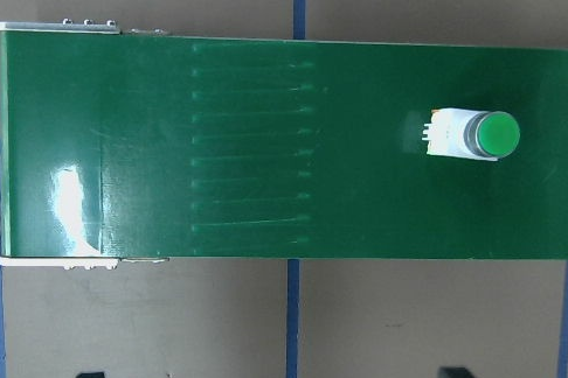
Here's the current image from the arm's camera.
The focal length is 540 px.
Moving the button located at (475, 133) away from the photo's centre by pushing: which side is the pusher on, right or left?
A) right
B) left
B) left
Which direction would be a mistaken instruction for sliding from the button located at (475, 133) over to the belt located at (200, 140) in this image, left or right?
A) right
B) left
A) right
